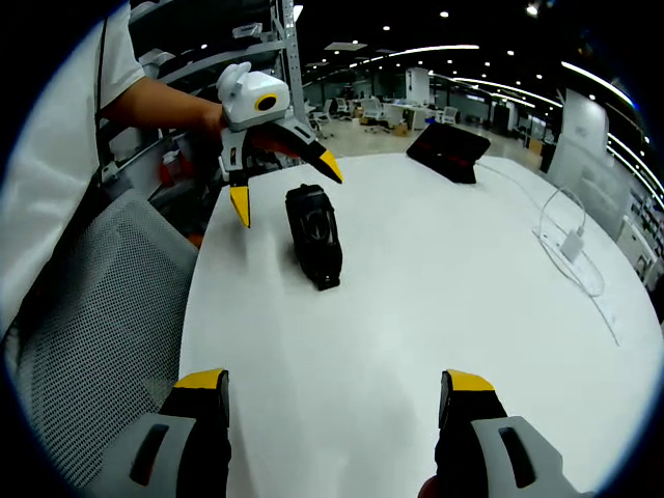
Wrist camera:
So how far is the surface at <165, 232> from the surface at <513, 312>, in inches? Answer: Approximately 19.2 inches.
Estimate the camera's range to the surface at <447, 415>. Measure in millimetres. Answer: Approximately 68 millimetres.
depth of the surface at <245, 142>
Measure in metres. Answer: Around 0.230 metres.
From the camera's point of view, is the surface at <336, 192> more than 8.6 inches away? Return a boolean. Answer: True
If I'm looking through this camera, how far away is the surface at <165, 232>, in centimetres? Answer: 26.6 centimetres.
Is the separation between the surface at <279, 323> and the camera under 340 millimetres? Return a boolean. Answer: True
